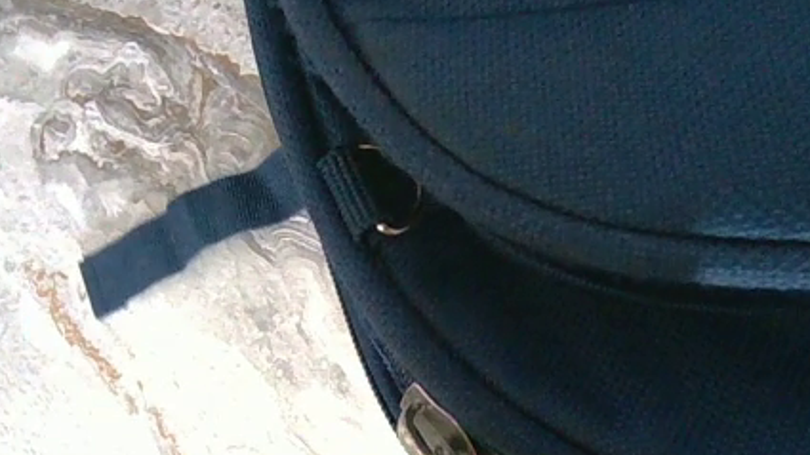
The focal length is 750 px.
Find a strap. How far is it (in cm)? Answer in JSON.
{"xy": [256, 198], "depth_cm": 26.0}
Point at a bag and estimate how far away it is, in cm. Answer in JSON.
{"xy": [696, 174], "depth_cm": 8.9}
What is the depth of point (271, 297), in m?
0.261
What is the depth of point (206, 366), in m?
0.276
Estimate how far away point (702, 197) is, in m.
0.088
